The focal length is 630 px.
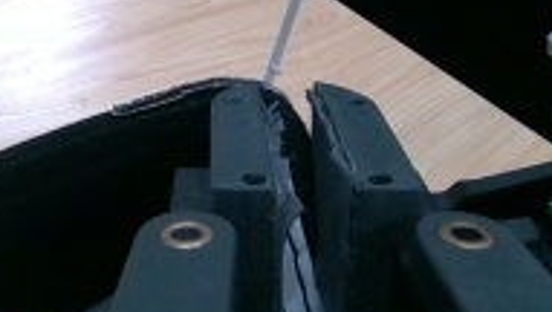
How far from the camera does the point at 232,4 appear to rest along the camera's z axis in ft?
1.804

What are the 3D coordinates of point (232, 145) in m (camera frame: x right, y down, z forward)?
(-0.006, -0.002, 0.090)

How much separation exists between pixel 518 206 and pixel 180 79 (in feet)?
0.945

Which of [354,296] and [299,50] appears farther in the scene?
[299,50]

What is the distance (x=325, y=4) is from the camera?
0.602 metres

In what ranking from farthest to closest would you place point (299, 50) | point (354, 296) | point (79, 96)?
point (299, 50)
point (79, 96)
point (354, 296)

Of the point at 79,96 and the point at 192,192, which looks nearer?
the point at 192,192

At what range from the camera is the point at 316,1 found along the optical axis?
601 mm

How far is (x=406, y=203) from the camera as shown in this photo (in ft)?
0.268

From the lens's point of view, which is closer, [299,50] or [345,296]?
[345,296]

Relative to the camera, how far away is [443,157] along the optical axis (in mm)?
470

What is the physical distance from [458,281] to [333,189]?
2.8 cm

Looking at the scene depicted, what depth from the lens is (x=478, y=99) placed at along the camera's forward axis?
54.7cm

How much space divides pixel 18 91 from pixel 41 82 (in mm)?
18

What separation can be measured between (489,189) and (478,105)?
0.354m

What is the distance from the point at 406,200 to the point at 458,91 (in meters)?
0.491

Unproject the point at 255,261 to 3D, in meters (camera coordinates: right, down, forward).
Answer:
(-0.003, 0.013, 0.080)

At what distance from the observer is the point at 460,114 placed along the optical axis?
52.4cm

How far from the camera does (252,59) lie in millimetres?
492

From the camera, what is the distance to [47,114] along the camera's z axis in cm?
37.8

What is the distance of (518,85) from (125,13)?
80.0cm

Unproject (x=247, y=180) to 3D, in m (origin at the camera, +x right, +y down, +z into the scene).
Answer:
(-0.004, 0.003, 0.083)

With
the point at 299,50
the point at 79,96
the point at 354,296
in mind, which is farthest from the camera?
the point at 299,50
